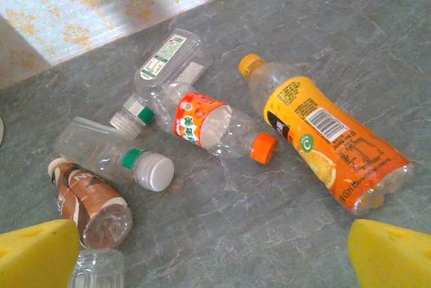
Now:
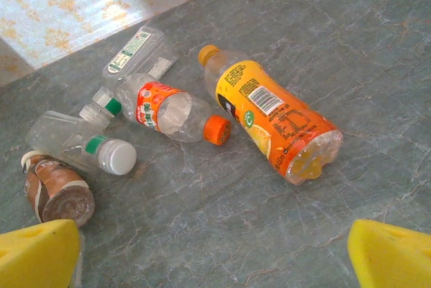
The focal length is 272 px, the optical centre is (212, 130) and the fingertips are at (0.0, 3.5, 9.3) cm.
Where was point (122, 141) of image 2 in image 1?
[161, 156]
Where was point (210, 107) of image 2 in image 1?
[252, 120]
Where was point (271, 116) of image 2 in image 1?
[336, 143]
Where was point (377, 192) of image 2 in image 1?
out of view
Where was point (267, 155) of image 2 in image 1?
[328, 183]
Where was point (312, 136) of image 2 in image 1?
[387, 170]
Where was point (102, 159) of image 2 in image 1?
[141, 175]
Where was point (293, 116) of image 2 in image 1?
[362, 146]
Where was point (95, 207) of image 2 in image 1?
[132, 224]
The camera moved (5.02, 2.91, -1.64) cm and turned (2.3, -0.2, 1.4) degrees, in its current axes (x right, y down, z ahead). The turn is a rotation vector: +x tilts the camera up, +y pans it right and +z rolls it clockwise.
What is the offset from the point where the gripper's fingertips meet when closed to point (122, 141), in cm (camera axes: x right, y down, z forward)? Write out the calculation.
In image 1: (161, 156)
Lens distortion: small
With the camera's turn undone = (161, 156) rotated by (-2.3, 0.2, -1.4) degrees = (163, 168)
Parallax in x = 163 - 122 = 41 px
Pixels from centre = 163 - 212 = -49 px
Depth = (focal length · move right - pixels from centre · move ahead) / parallax = (272 · 5.02 - (-49) · (-1.64)) / 41 = (1365.44 - 80.36) / 41 = 1285.08 / 41 = 31.3 cm
Right of the camera = (x - centre x) · depth / focal length = (122 - 212) · 31.3 / 272 = -10.4 cm
Down from the camera = (y - centre y) · depth / focal length = (141 - 130) · 31.3 / 272 = 1.3 cm
Offset = (right, down, depth) - fingertips = (-10.4, 1.3, 31.3) - (0.0, 3.5, 9.3) = (-10.4, -2.2, 22.0) cm
Would the fingertips close on that exact spot? no
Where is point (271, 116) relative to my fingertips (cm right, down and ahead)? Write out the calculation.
In image 1: (336, 143)
Lens distortion: small
With the camera's turn undone = (336, 143) rotated by (-2.3, 0.2, -1.4) degrees = (338, 151)
Parallax in x = 338 - 271 = 67 px
Pixels from centre = 338 - 212 = 126 px
Depth = (focal length · move right - pixels from centre · move ahead) / parallax = (272 · 5.02 - 126 · (-1.64)) / 67 = (1365.44 - (-206.64)) / 67 = 1572.08 / 67 = 23.5 cm
Right of the camera = (x - centre x) · depth / focal length = (271 - 212) · 23.5 / 272 = 5.1 cm
Down from the camera = (y - centre y) · depth / focal length = (116 - 130) · 23.5 / 272 = -1.2 cm
Offset = (right, down, depth) - fingertips = (5.1, -1.2, 23.5) - (0.0, 3.5, 9.3) = (5.1, -4.7, 14.2) cm
Would the fingertips close on that exact spot? no
